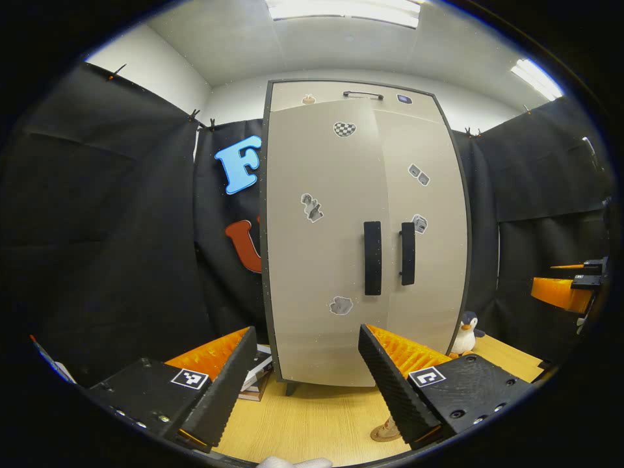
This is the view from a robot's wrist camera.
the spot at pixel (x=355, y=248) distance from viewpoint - 40.4 centimetres
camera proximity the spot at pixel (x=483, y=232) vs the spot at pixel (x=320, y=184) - the spot at pixel (x=320, y=184)
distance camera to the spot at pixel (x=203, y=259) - 103.5 centimetres
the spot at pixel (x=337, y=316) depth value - 41.5 centimetres
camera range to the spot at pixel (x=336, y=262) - 41.4 centimetres
